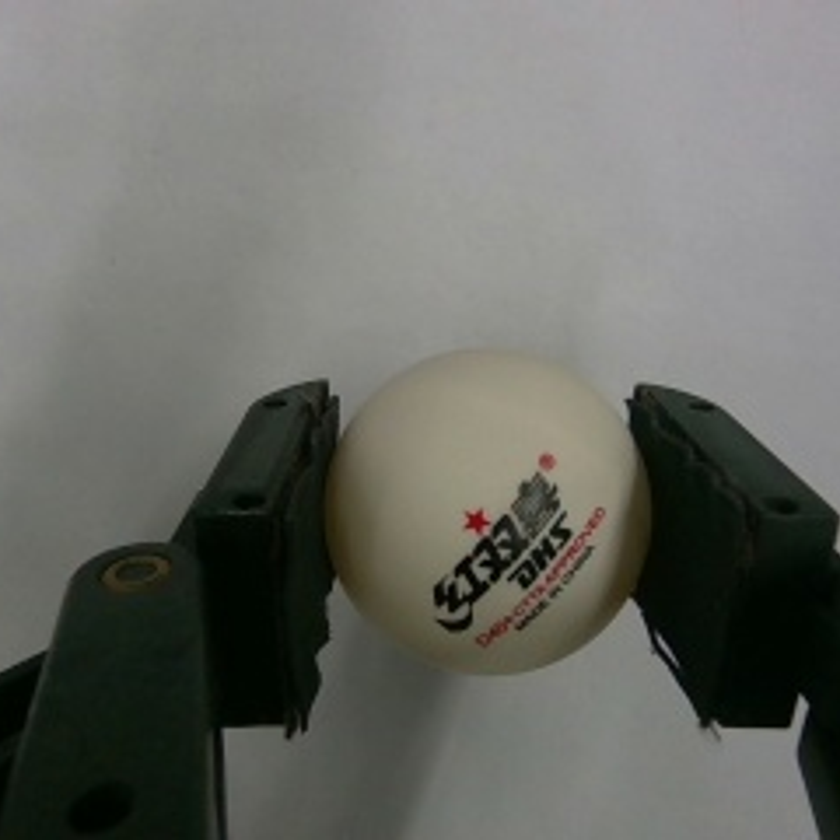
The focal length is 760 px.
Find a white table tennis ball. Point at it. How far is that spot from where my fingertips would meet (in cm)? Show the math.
Where the fingertips would meet: at (474, 470), depth ≈ 11.4 cm
White table tennis ball: at (488, 509), depth ≈ 6.8 cm
Forward = object depth - fingertip depth = 6.8 - 11.4 = -4.6 cm
Right of the fingertips ≈ -0.3 cm
Down from the fingertips ≈ 0.0 cm
Straight-line distance = √(forward² + right² + down²) = √((-4.6)² + (-0.3)² + 0.0²) = 4.6 cm
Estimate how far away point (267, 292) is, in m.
0.142
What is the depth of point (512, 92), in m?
0.145
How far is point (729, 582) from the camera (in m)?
0.070
